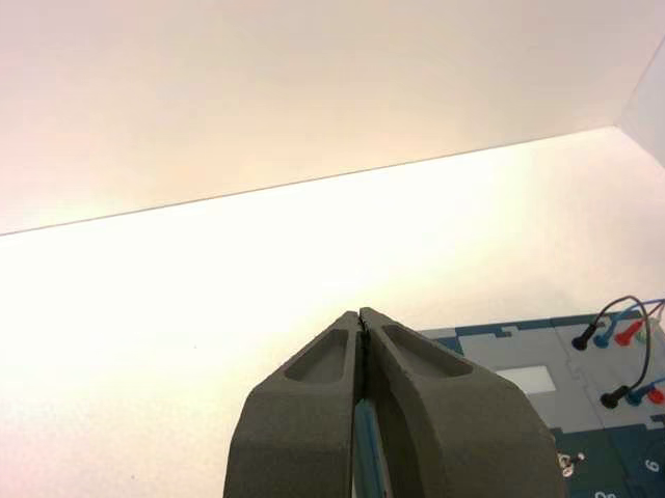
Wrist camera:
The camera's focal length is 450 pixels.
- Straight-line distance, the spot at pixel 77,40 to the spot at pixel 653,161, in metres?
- Approximately 0.864 metres.
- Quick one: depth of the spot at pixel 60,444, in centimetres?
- It's 43.4 centimetres away.
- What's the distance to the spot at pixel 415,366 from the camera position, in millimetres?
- I'd estimate 94 millimetres.
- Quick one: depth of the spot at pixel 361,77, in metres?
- Close to 0.586 metres.
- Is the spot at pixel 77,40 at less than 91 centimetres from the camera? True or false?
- true
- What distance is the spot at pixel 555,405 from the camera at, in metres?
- The camera is 0.392 metres from the spot at pixel 555,405.
